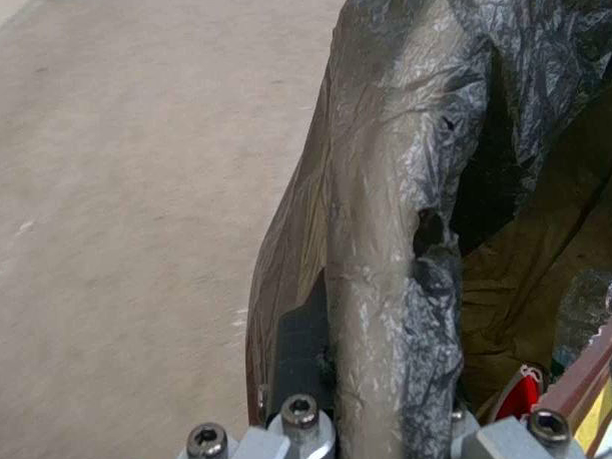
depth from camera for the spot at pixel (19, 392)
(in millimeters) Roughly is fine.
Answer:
518 millimeters.
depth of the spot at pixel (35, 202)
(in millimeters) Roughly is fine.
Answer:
699 millimeters.
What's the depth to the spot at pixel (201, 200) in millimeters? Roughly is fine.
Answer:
692 millimeters.
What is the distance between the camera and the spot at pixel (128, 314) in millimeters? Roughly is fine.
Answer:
578 millimeters.
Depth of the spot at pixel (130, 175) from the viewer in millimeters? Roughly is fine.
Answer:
731 millimeters.
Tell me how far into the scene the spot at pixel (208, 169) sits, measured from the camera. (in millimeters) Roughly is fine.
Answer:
731 millimeters.
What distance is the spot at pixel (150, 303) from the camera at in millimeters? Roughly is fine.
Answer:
587 millimeters.
